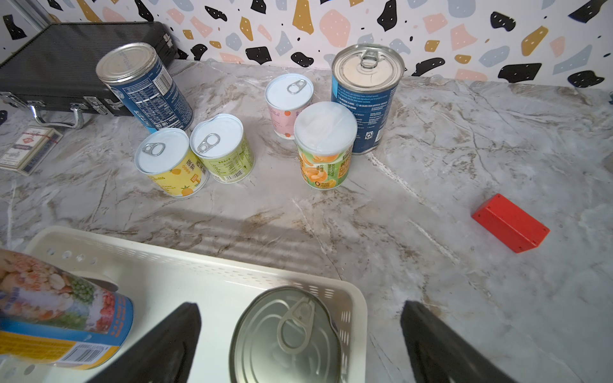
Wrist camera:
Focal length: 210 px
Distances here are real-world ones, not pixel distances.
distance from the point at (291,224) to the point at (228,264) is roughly 11.5 cm
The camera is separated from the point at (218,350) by 23.4 cm.
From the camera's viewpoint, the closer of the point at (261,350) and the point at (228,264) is the point at (261,350).
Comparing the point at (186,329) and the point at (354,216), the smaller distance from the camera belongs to the point at (186,329).
